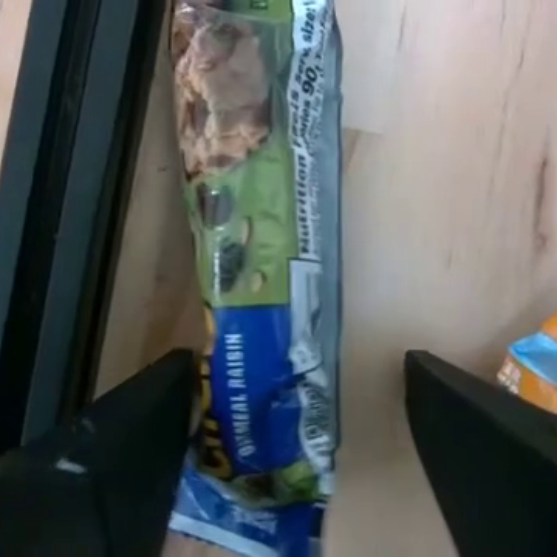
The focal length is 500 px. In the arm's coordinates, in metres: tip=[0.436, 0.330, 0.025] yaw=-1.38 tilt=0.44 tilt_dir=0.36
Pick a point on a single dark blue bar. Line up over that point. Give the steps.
Single dark blue bar: pixel (257, 263)
Where the gripper would land: (299, 370)
Offset right in the image ≈ -0.006 m
Offset up in the image ≈ 0.021 m
Image right, in the arm's axes = (cos(yaw), sin(yaw)) = (cos(-1.38), sin(-1.38)) = (0.190, -0.982)
Image up, in the arm's axes = (-sin(yaw), cos(yaw)) = (0.982, 0.190)
Move = offset right × image right + offset up × image up = -0.006 × (0.190, -0.982) + 0.021 × (0.982, 0.190) = (0.019, 0.010) m
Target = tip + move = (0.436, 0.330) + (0.019, 0.010) = (0.455, 0.340) m
Length of the move = √(0.019² + 0.010²) = 0.021 m
Lined up before moving (within 0.02 m)? 0.021 ≥ 0.02, so no
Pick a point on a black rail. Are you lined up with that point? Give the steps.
Black rail: pixel (50, 232)
Where the gripper would land: (299, 370)
Offset right in the image ≈ -0.047 m
Offset up in the image ≈ 0.027 m
Image right, in the arm's axes = (cos(yaw), sin(yaw)) = (cos(-1.38), sin(-1.38)) = (0.190, -0.982)
Image up, in the arm's axes = (-sin(yaw), cos(yaw)) = (0.982, 0.190)
Move = offset right × image right + offset up × image up = -0.047 × (0.190, -0.982) + 0.027 × (0.982, 0.190) = (0.018, 0.051) m
Target = tip + move = (0.436, 0.330) + (0.018, 0.051) = (0.454, 0.381) m
Length of the move = √(0.018² + 0.051²) = 0.054 m
Lined up (within 0.02 m)? 0.054 ≥ 0.02, so no
